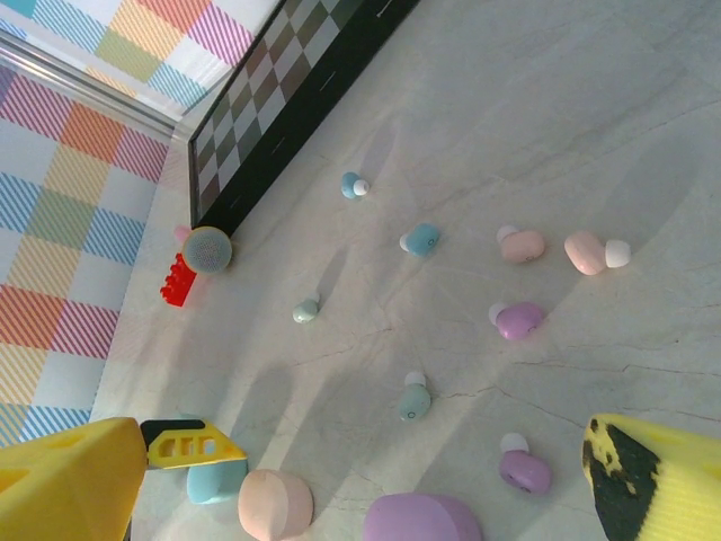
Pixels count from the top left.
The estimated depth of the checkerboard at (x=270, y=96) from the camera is 44.2 centimetres.
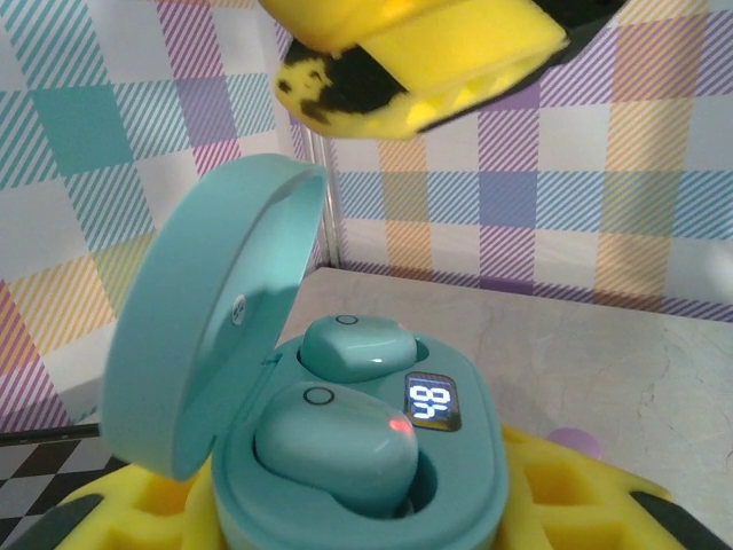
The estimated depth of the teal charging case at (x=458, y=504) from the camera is 5.4 centimetres.
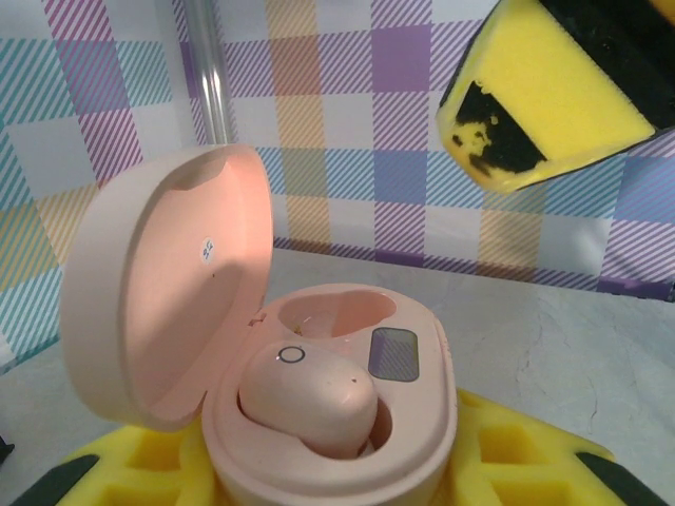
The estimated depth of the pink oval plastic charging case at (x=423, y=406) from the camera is 5.9 centimetres.
